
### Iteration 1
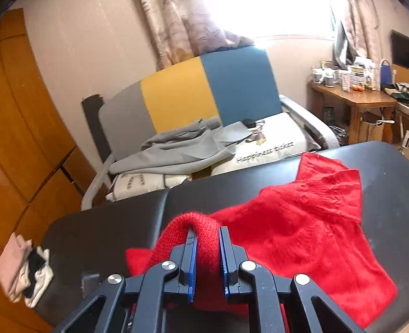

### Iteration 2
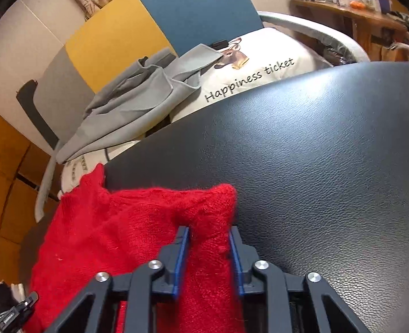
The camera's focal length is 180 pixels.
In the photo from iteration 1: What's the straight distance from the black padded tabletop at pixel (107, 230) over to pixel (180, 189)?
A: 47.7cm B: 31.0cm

B

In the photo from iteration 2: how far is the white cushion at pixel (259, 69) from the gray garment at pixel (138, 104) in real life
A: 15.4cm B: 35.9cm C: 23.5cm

B

